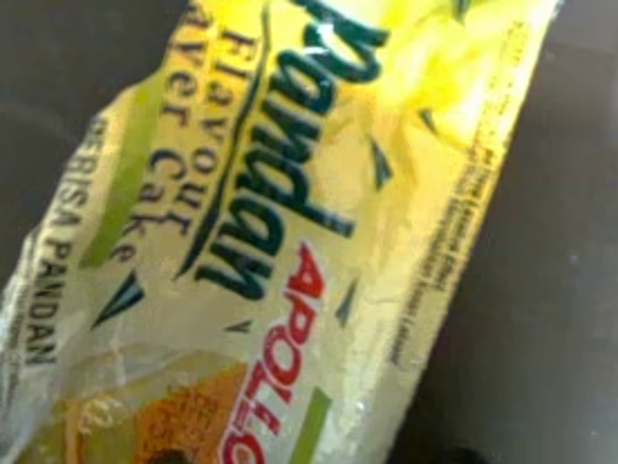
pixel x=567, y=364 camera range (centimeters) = 9.8
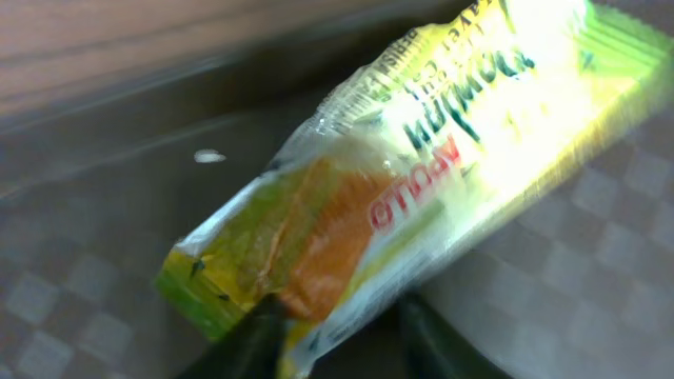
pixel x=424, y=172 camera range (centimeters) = 8.1
